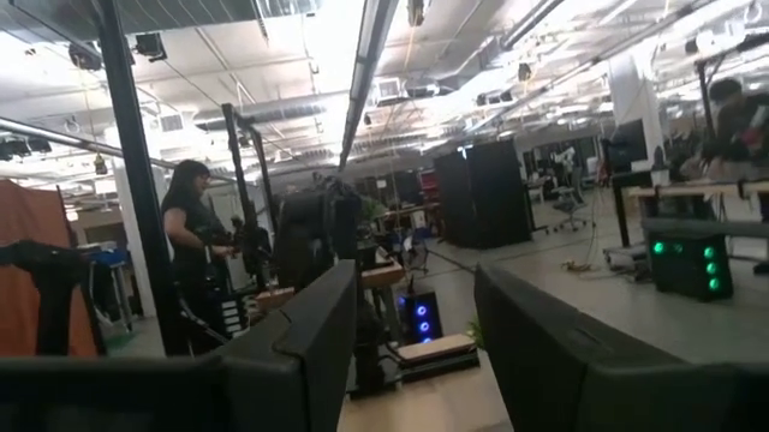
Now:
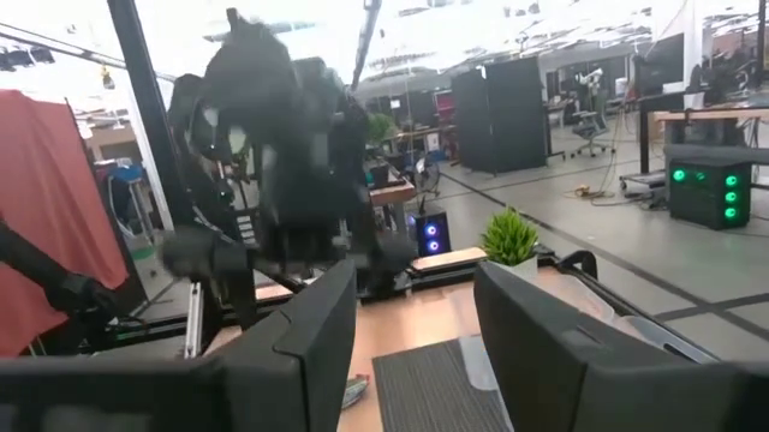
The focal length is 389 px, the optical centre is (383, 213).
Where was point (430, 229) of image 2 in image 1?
[420, 309]
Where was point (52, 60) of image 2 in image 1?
[48, 149]
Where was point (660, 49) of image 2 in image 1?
[623, 132]
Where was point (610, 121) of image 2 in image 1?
[587, 196]
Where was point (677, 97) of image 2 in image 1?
[645, 174]
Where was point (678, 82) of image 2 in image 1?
[644, 160]
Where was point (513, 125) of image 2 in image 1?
[496, 202]
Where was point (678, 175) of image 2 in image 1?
[658, 248]
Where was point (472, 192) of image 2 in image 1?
[461, 269]
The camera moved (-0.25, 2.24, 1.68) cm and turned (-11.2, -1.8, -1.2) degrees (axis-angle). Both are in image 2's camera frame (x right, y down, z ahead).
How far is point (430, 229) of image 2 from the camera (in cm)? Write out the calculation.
Same point in image 1: (420, 309)
Lens distortion: small
Without the rotation = (420, 309) rotated by (11.2, 1.8, 1.2) degrees = (430, 232)
Parallax in y = 232 − 229 = 3 px, too small to triangulate
Depth ≈ 291.9 cm
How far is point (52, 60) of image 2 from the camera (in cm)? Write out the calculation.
Same point in image 1: (48, 149)
Lens distortion: small
Without the rotation = (48, 149) rotated by (11.2, 1.8, 1.2) degrees = (54, 63)
Parallax in y = 63 − 60 = 3 px, too small to triangulate
Depth ≈ 348.5 cm
